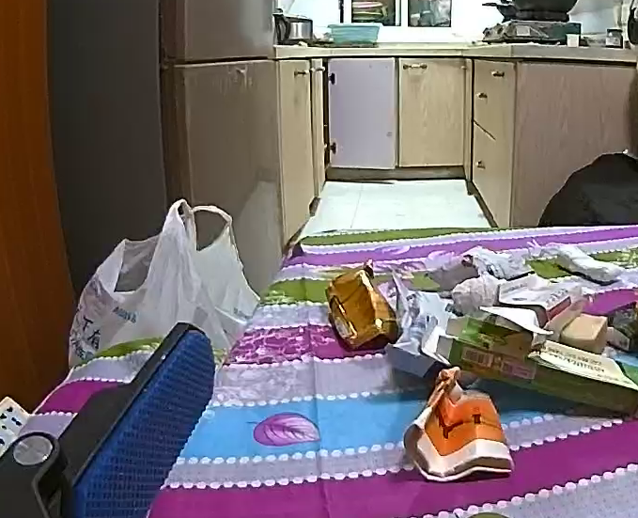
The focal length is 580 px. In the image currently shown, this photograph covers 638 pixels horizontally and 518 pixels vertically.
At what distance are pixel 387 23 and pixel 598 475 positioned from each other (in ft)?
12.27

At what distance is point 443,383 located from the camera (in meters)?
0.40

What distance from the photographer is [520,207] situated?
193.4 centimetres

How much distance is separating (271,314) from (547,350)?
0.28 meters

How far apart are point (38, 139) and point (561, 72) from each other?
1.60 m

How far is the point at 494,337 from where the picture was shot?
0.40 metres

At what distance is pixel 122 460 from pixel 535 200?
199.7cm

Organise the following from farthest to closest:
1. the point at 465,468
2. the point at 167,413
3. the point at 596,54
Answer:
1. the point at 596,54
2. the point at 465,468
3. the point at 167,413

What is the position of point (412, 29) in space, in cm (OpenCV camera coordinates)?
(59.6, -153.4, 363.3)

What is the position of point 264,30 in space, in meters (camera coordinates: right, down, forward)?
(-0.154, -0.567, 1.384)

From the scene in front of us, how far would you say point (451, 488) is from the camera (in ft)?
1.08

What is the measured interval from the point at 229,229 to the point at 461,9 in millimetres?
3137

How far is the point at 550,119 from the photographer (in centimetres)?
180.4

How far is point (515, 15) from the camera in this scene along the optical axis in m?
2.43

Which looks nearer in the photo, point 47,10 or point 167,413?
point 167,413

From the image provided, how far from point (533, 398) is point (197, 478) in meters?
0.24

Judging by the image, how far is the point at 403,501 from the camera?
0.32 metres

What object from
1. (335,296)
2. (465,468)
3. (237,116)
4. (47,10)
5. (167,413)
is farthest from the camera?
(237,116)

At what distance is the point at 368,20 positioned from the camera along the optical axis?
3647mm

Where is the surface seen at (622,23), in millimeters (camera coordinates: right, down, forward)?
(1212, -939, 1964)

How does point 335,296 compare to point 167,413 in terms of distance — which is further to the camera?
point 335,296

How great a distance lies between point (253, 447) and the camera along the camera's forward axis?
1.254ft

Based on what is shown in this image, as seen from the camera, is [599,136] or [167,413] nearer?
[167,413]
